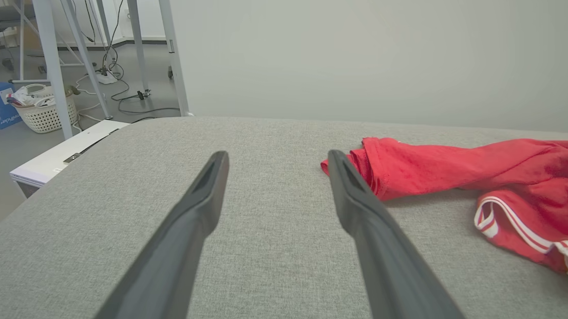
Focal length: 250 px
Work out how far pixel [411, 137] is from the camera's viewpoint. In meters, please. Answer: 0.418m from the camera.
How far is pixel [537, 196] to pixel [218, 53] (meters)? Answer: Roughly 0.651m in a straight line.
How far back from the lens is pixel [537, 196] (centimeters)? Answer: Pixel [537, 196] sits about 26.0cm away.
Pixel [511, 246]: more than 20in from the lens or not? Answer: No.
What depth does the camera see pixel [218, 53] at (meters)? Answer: Estimated at 0.632m.
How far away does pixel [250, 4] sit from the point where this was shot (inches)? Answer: 21.9in, roughly.
